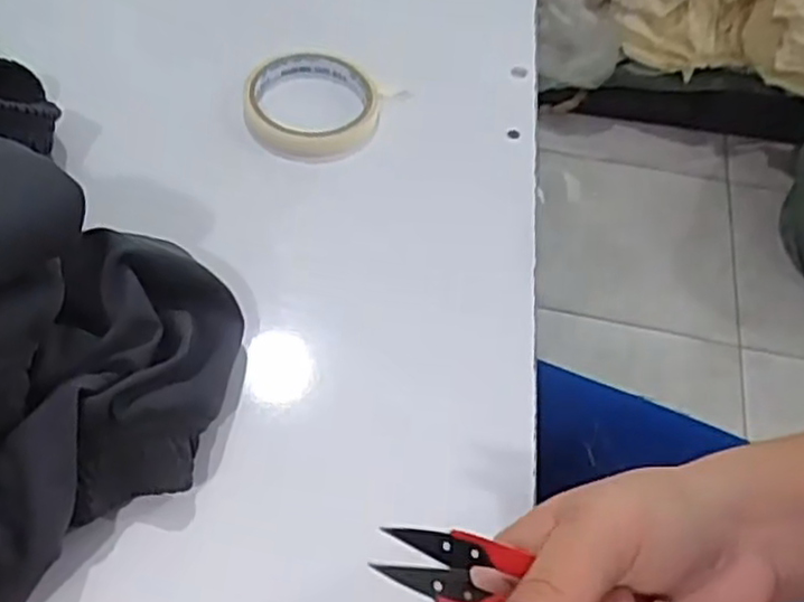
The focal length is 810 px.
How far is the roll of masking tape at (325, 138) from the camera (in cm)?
54.5
